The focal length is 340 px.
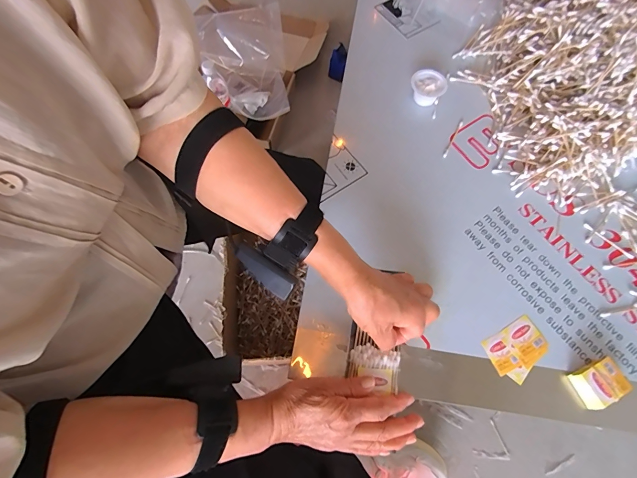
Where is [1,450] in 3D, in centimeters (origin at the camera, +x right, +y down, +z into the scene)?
(-18.4, 12.4, 20.3)

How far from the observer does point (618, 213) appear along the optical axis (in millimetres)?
455

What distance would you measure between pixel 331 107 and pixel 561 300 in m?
0.91

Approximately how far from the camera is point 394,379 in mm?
369

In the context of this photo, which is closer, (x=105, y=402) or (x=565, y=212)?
(x=105, y=402)

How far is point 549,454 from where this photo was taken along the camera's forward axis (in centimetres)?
72.7

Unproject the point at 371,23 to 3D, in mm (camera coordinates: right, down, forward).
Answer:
(94, -372, 596)

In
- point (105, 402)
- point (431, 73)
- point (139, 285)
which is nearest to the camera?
point (105, 402)

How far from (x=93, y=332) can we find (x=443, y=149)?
1.590 feet

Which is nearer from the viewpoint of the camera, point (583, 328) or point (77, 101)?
point (77, 101)

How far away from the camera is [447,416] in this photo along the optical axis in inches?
30.20

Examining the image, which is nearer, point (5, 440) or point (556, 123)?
point (5, 440)

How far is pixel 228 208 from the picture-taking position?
0.31 meters

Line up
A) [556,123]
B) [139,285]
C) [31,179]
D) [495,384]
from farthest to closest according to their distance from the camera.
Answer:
[556,123]
[495,384]
[139,285]
[31,179]

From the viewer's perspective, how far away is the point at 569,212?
1.509 feet

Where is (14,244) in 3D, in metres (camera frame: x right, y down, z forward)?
(-0.161, 0.004, 0.190)

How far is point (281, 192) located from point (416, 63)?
39.7cm

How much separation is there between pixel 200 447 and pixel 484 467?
2.374ft

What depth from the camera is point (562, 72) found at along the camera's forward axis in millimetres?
475

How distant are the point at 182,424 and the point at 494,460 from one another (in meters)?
0.76

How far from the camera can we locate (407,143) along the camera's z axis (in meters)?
0.52

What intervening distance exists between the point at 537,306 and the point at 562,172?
19.0 centimetres

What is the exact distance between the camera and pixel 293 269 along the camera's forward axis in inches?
13.45
